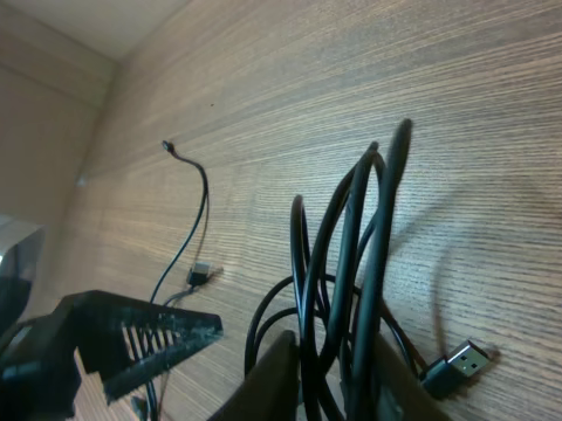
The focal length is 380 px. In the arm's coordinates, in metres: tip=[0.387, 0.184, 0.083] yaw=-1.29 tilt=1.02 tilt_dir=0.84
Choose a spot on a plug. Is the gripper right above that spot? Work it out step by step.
Plug: at (451, 370)
Spot straight below the gripper: (472, 353)
Offset right in the image ≈ -0.009 m
Offset up in the image ≈ -0.008 m
Image right, in the arm's axes = (cos(yaw), sin(yaw)) = (cos(-1.29), sin(-1.29)) = (0.277, -0.961)
Image up, in the arm's axes = (-sin(yaw), cos(yaw)) = (0.961, 0.277)
Move = offset right × image right + offset up × image up = -0.009 × (0.277, -0.961) + (-0.008) × (0.961, 0.277) = (-0.010, 0.006) m
Target = tip + move = (0.387, 0.184) + (-0.010, 0.006) = (0.377, 0.190) m
Distance to move = √((-0.010)² + 0.006²) = 0.012 m
Lined up (within 0.02 m)? 0.012 < 0.02, so yes
